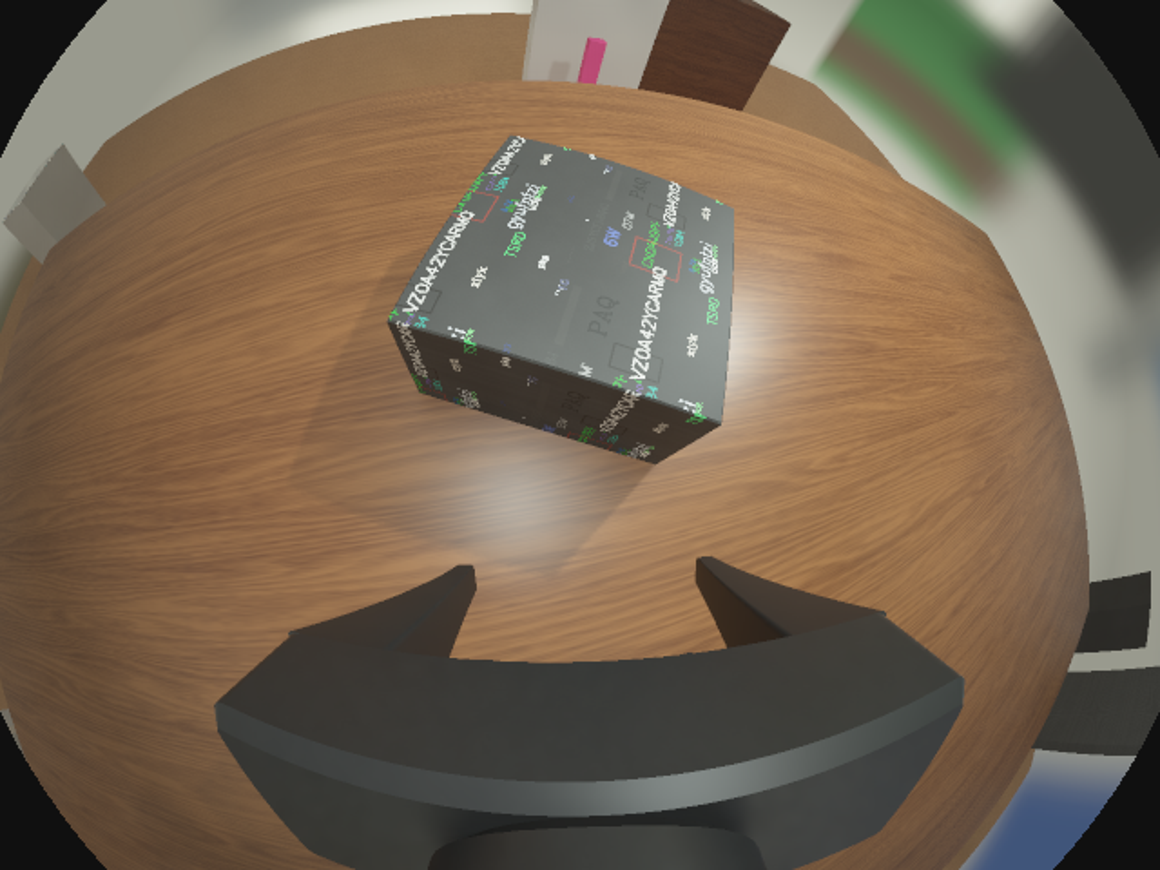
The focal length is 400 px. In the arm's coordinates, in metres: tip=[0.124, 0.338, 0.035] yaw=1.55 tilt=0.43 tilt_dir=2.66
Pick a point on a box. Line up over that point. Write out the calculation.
Box: pixel (577, 301)
Going straight down, the gripper lands at: (564, 570)
Gap right in the image ≈ -0.003 m
Gap up in the image ≈ 0.097 m
Image right, in the arm's axes = (cos(yaw), sin(yaw)) = (cos(1.55), sin(1.55)) = (0.021, 1.000)
Image up, in the arm's axes = (-sin(yaw), cos(yaw)) = (-1.000, 0.021)
Move = gap right × image right + gap up × image up = -0.003 × (0.021, 1.000) + 0.097 × (-1.000, 0.021) = (-0.097, -0.001) m
New position = tip + move = (0.124, 0.338) + (-0.097, -0.001) = (0.027, 0.337) m
Length of the move = √((-0.097)² + (-0.001)²) = 0.097 m
Lined up before the move (within 0.02 m)? 0.097 ≥ 0.02, so no
